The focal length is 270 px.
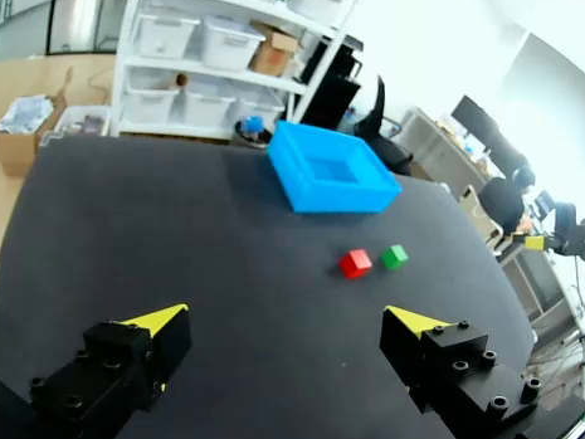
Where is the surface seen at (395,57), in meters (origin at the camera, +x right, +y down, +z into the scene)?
(0.965, -1.488, 1.986)

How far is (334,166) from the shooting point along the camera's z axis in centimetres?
58.2

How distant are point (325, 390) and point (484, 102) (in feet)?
12.599

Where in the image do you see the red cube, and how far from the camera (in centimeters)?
(356, 264), 36.7 centimeters

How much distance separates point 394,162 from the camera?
5.300 ft

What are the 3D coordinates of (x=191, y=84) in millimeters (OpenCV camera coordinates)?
(-575, -771, 1306)

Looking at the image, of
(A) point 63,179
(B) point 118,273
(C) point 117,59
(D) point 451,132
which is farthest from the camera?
(D) point 451,132

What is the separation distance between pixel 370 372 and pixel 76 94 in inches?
96.96

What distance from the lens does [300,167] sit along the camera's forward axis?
1.334 feet

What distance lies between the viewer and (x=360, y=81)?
6.795ft

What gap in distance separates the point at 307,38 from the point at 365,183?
5.183 feet

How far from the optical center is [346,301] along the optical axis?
0.351m

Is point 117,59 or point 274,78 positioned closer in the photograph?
point 117,59

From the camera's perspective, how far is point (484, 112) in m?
2.272

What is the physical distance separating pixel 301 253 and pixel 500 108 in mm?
3729

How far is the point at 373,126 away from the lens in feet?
5.316

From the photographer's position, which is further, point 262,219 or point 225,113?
point 225,113

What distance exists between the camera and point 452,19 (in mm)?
1718
